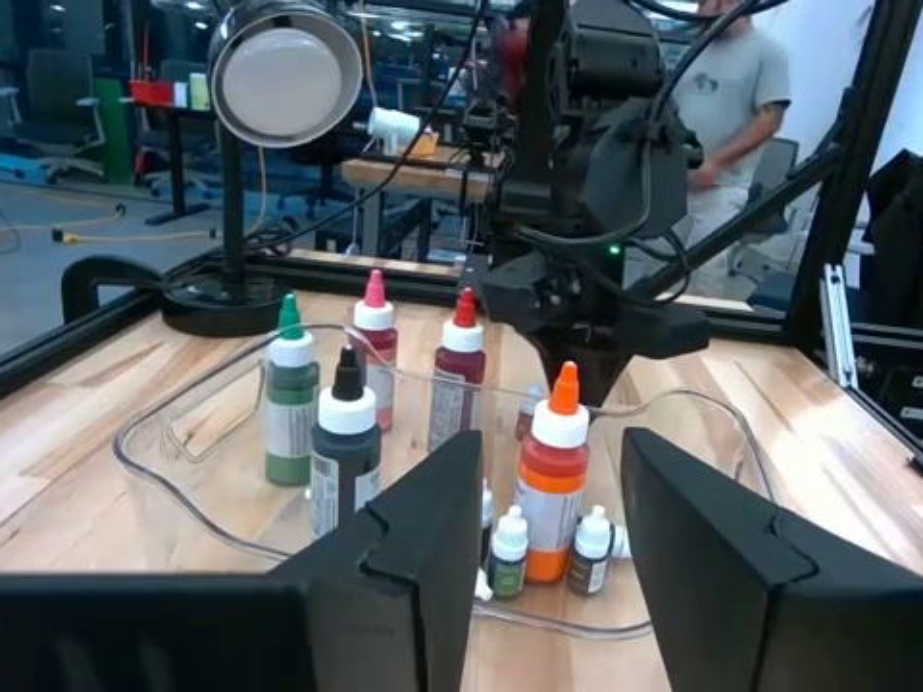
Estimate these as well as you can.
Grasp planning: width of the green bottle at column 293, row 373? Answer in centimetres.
The green bottle at column 293, row 373: about 3.0 centimetres.

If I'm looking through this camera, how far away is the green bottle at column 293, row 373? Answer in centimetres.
The camera is 36.7 centimetres from the green bottle at column 293, row 373.

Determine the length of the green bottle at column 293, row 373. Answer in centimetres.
My estimate is 12.0 centimetres.

